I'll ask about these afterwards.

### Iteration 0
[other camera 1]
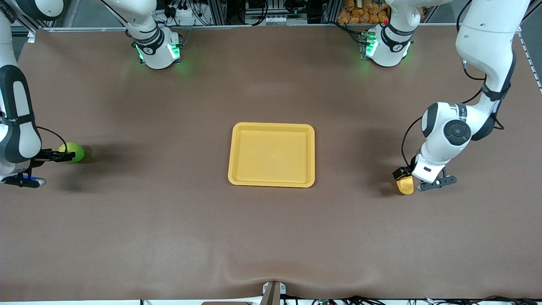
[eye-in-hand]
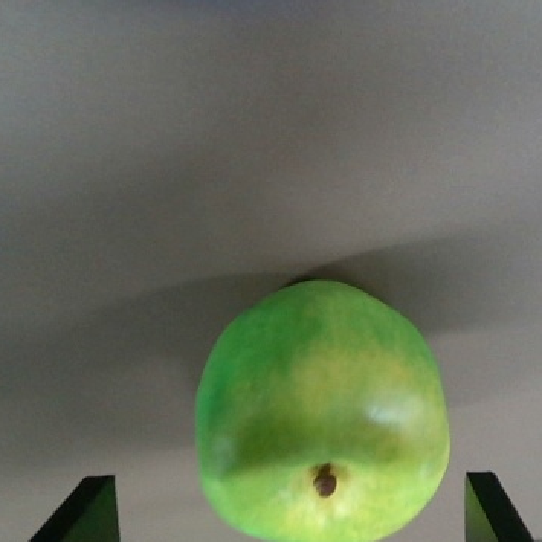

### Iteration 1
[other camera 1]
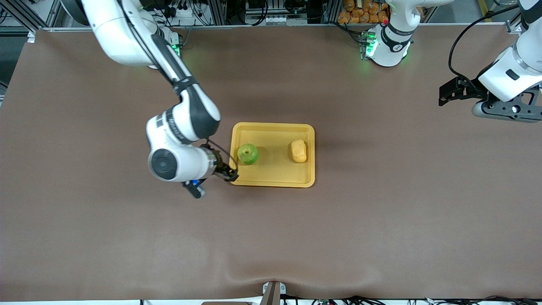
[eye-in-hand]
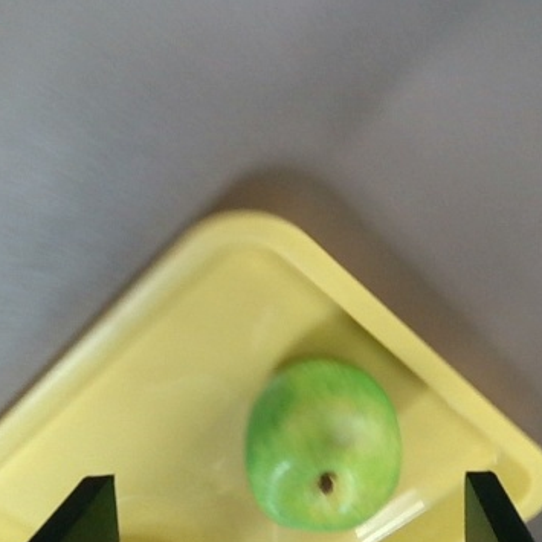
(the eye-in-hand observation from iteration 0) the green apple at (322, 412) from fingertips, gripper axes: right: 0.9 cm, up: 2.2 cm, back: 0.2 cm
